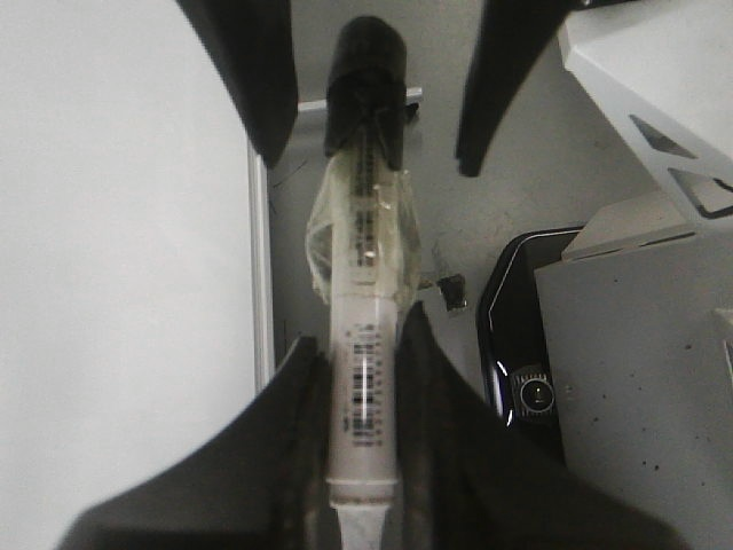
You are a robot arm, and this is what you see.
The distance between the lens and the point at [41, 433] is 31.8 cm.
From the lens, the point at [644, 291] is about 59.8 cm away.
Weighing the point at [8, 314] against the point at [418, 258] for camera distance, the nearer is the point at [418, 258].
